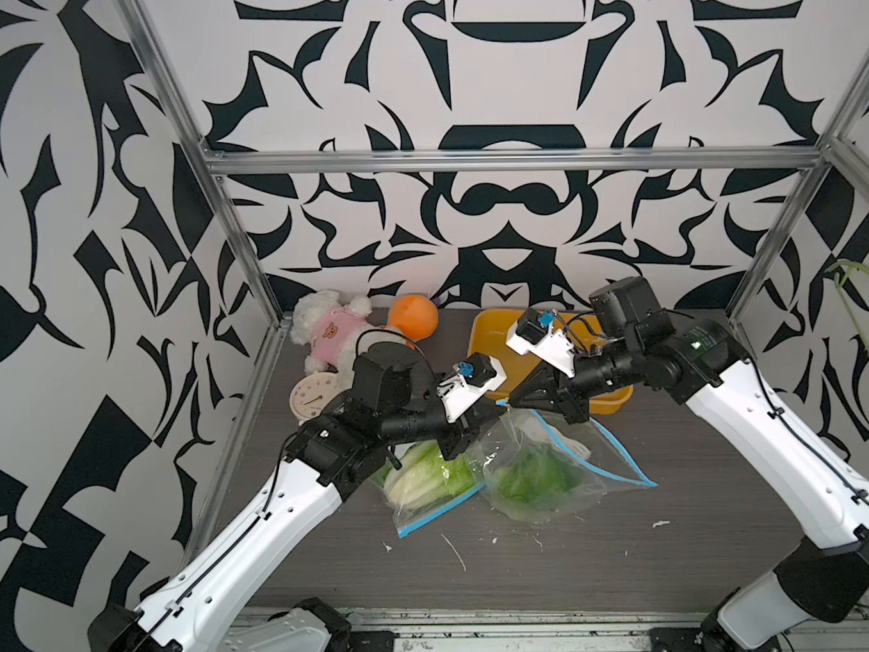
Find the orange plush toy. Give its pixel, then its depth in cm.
(415, 316), 112.2 cm
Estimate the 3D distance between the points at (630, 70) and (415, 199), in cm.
47.1
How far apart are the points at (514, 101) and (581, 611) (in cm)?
90.0
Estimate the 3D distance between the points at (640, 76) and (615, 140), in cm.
11.8
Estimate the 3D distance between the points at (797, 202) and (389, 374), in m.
0.977
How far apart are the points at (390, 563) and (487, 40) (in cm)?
91.3
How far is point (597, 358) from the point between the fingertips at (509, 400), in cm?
14.1
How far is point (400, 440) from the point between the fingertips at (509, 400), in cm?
16.3
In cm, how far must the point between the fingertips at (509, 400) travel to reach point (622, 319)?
19.4
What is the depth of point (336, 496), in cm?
49.2
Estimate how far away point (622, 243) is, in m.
1.137
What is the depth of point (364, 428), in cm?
54.0
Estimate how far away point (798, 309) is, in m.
1.051
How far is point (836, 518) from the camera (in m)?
0.424
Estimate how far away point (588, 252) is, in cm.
115.3
